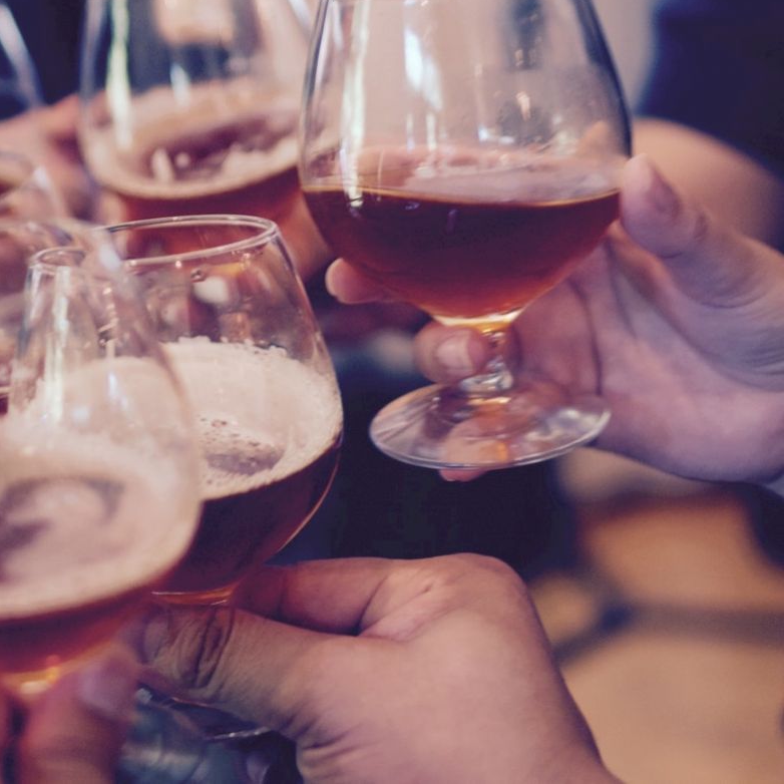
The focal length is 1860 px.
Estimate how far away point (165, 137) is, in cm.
63.2
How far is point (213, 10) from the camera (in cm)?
63.6
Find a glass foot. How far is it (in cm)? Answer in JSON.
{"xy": [485, 425], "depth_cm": 54.7}
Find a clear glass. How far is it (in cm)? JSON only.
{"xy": [239, 399], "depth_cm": 44.6}
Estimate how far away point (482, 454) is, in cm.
52.7
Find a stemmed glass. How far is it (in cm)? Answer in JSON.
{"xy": [466, 172], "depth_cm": 50.6}
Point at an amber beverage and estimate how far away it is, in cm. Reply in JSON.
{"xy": [8, 555], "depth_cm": 38.4}
